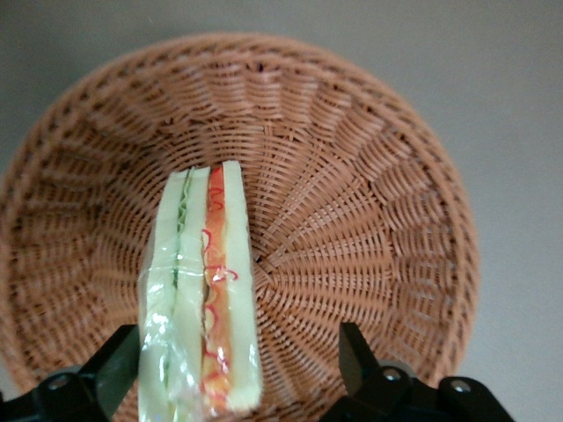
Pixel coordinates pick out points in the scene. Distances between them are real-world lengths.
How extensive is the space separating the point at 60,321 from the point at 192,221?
5.03 inches

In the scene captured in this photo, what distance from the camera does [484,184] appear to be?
0.25m

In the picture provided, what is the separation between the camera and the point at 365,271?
244 mm

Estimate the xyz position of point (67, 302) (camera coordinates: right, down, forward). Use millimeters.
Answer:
(-147, 59, 229)

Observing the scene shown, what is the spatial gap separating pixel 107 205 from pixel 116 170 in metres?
0.03

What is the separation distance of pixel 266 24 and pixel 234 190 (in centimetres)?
12.5

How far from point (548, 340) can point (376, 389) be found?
0.827ft

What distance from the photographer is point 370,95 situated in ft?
0.63

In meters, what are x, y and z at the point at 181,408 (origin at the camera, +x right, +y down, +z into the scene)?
(-0.042, 0.078, 0.138)

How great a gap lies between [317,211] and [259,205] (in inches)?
1.58

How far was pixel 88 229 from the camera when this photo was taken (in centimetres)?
23.6

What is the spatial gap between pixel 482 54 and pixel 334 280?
0.631ft

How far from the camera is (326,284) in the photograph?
245mm

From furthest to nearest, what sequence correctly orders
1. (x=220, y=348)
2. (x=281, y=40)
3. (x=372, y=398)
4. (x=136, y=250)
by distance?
1. (x=136, y=250)
2. (x=281, y=40)
3. (x=220, y=348)
4. (x=372, y=398)

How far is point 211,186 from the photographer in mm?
200

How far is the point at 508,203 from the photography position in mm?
254

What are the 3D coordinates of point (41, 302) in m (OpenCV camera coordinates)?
(-0.155, 0.056, 0.217)

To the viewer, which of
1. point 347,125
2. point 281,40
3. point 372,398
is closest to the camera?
point 372,398

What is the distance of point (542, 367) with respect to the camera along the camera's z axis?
0.27 metres

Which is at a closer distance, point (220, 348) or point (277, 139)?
point (220, 348)

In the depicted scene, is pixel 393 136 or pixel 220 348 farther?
pixel 393 136

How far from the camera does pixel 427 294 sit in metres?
0.23
